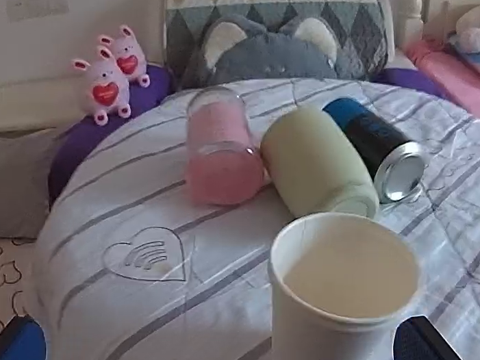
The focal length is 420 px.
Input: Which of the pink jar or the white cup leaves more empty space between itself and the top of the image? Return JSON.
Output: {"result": "the white cup"}
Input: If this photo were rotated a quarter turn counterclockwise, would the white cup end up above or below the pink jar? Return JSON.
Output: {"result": "above"}
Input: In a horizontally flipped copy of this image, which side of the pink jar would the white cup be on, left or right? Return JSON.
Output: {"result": "left"}
